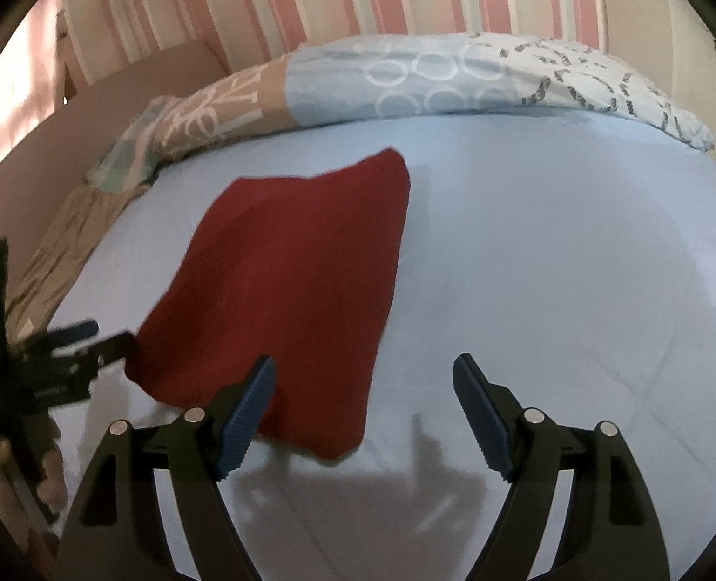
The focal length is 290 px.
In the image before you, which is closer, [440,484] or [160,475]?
[440,484]

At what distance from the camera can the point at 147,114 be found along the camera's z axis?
2.648 feet

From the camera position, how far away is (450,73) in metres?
0.432

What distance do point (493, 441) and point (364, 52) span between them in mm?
709

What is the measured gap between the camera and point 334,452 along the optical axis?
154 mm

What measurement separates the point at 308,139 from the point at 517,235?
1.558ft

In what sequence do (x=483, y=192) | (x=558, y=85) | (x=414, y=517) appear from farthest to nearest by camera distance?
(x=558, y=85) > (x=483, y=192) > (x=414, y=517)

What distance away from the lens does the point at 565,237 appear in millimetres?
235

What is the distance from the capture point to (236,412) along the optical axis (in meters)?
0.080

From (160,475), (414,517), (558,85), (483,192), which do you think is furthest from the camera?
(558,85)

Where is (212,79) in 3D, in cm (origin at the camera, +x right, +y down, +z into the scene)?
(-85.2, -121.7, 117.0)

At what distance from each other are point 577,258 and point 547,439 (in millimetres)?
233

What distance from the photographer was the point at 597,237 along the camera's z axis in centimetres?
22.4

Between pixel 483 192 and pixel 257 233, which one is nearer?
pixel 257 233

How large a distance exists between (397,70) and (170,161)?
2.700 ft

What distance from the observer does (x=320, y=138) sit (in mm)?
526

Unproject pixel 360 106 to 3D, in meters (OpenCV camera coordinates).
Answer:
(0.004, -0.386, 0.516)

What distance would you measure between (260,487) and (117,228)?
31.20 inches

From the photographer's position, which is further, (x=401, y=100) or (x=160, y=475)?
(x=401, y=100)

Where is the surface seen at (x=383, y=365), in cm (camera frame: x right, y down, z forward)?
(1.9, 5.5, 20.4)

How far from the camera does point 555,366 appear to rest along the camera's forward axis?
0.167 metres

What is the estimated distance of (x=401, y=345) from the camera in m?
0.211

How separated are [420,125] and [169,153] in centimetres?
81.6
